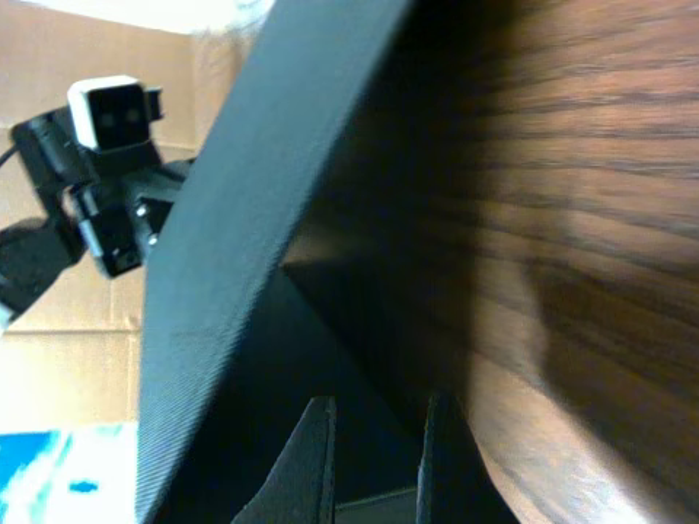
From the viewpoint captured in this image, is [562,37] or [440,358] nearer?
[562,37]

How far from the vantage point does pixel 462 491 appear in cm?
6.5

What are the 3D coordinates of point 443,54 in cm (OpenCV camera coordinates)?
(2.5, -5.6, 12.8)

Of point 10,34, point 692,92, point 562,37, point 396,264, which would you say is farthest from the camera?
point 10,34

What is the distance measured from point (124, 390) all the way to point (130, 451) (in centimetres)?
16.2

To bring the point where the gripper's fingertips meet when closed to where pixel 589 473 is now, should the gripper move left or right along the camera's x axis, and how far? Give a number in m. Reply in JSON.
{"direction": "right", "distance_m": 0.050}

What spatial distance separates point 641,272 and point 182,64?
0.964 metres

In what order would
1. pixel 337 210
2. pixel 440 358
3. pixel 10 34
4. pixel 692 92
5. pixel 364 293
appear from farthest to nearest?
pixel 10 34 → pixel 337 210 → pixel 364 293 → pixel 440 358 → pixel 692 92

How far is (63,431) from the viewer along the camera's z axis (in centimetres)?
96.5

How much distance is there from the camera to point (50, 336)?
2.946 ft

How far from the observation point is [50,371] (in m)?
0.912

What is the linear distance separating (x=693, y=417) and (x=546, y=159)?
5.2cm

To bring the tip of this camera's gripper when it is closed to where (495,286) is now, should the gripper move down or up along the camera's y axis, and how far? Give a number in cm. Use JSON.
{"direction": "up", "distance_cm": 2.9}

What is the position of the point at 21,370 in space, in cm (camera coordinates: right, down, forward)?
(-64.2, 21.2, 89.2)

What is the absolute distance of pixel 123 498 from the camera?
1.047 m

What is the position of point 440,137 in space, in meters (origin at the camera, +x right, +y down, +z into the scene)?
(0.025, -0.035, 0.132)

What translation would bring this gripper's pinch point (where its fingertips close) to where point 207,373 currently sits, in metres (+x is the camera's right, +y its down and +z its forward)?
(-0.030, -0.008, 0.016)

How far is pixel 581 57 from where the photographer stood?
8.8 cm

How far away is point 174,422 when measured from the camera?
0.377 ft

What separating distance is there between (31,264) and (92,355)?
0.667 metres

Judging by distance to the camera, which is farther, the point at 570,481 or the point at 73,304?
the point at 73,304

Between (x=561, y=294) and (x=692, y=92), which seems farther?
(x=561, y=294)

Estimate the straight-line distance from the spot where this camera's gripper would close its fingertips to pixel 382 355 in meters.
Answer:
0.080

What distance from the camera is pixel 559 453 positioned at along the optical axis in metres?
0.098

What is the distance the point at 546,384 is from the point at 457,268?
38 mm

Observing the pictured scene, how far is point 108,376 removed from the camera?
3.144 ft
